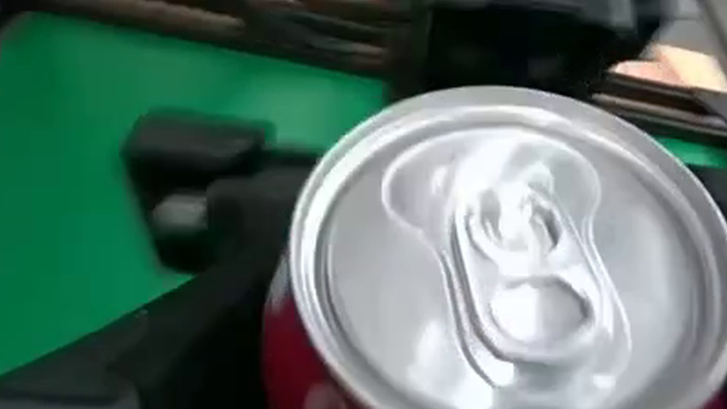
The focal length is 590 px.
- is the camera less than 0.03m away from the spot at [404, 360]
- no
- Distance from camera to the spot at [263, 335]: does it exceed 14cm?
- no
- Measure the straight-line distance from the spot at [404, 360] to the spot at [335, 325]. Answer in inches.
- around 0.3in
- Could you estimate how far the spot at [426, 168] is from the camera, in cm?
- around 8.1cm
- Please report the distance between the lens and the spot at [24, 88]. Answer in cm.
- around 51.8cm
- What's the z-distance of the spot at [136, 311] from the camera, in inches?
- around 3.1in
